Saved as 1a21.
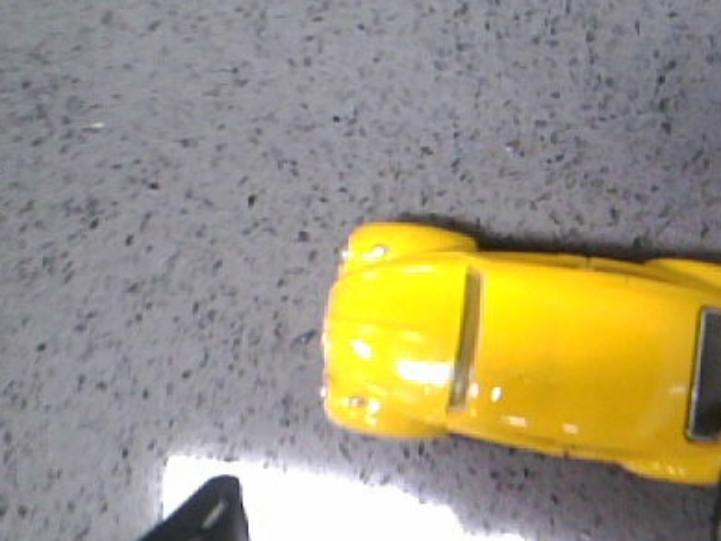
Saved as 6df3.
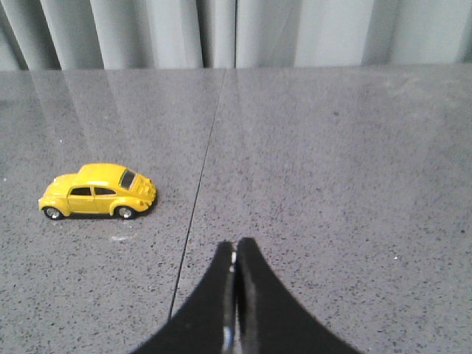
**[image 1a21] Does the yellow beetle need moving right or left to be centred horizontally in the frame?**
Left.

